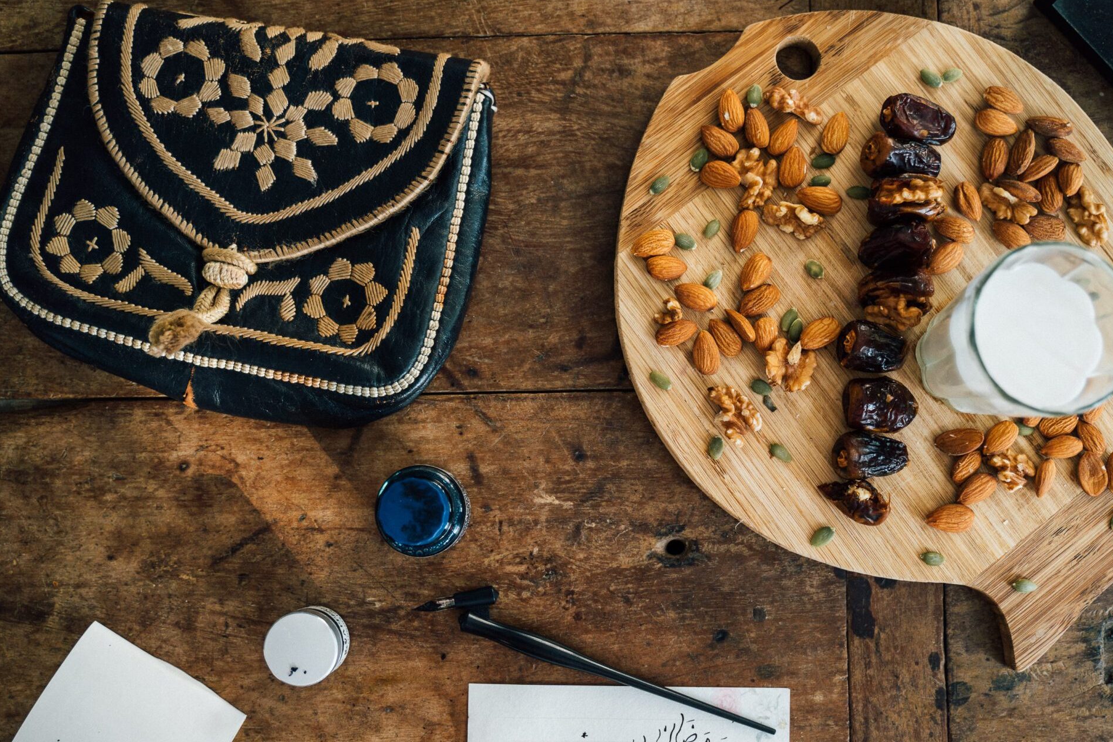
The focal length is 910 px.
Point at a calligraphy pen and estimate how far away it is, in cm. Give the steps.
Location: (560, 652)
Endpoints: (430, 600), (775, 734)
Apparent size = sqrt((775 - 430)**2 + (734 - 600)**2) = 370 px
Physical size ~ 18.2 cm
Distance from the camera = focal length * physical size / apparent size = 910 * 18.2 / 370 = 44.8 cm
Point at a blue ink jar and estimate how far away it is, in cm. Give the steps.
Location: (420, 511)
Endpoints: (376, 507), (469, 515)
Apparent size = sqrt((469 - 376)**2 + (515 - 507)**2) = 93 px
Physical size ~ 4.6 cm
Distance from the camera = focal length * physical size / apparent size = 910 * 4.6 / 93 = 45.0 cm
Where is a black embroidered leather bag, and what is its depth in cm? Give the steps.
Location: (247, 213)
Endpoints: (6, 185), (479, 238)
Apparent size = sqrt((479 - 6)**2 + (238 - 185)**2) = 476 px
Physical size ~ 21.7 cm
Distance from the camera = focal length * physical size / apparent size = 910 * 21.7 / 476 = 41.5 cm
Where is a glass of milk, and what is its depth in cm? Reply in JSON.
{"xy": [1033, 334], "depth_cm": 39.7}
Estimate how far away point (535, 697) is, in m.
0.466
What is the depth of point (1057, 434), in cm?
42.9
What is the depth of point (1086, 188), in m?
0.433
